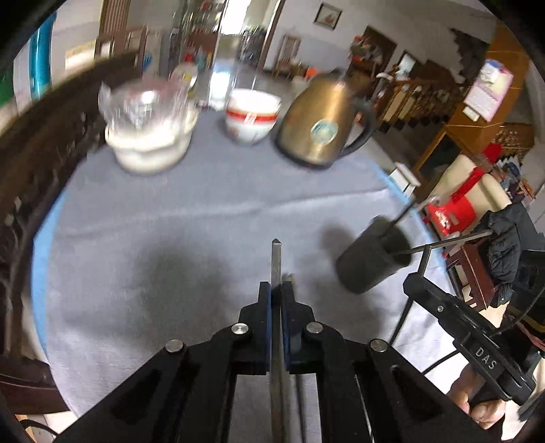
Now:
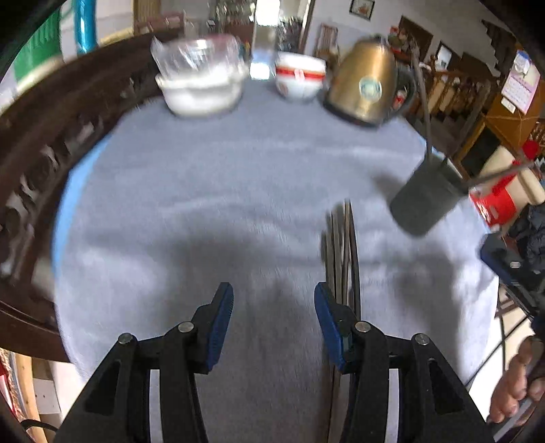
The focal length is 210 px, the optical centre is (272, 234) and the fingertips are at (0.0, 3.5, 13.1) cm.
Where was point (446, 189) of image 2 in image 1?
[384, 261]
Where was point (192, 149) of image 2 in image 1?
[143, 218]
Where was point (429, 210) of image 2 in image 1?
[369, 275]
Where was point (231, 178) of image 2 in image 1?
[181, 254]
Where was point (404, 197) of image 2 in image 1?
[347, 263]
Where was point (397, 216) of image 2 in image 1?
[341, 276]
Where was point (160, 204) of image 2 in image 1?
[122, 285]
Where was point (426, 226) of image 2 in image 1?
[368, 286]
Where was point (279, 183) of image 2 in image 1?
[226, 256]
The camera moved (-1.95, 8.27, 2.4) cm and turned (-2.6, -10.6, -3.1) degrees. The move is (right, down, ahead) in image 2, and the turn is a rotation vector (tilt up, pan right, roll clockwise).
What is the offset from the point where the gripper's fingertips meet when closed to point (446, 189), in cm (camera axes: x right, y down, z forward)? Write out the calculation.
In image 1: (384, 261)
Lens distortion: too large to triangulate
Estimated depth ≈ 17.3 cm
Right of the camera ≈ 19.9 cm
Down from the camera ≈ -5.1 cm
Offset = (right, down, depth) - fingertips = (19.9, -5.1, 17.3) - (0.0, 3.5, 13.1) = (19.9, -8.6, 4.2) cm
Between the fingers? no
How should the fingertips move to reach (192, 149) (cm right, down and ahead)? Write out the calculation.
In image 1: (143, 218)
Lens distortion: too large to triangulate
Estimated depth ≈ 28.4 cm
Right of the camera ≈ -12.1 cm
Down from the camera ≈ -12.9 cm
Offset = (right, down, depth) - fingertips = (-12.1, -12.9, 28.4) - (0.0, 3.5, 13.1) = (-12.1, -16.4, 15.3) cm
Between the fingers? no
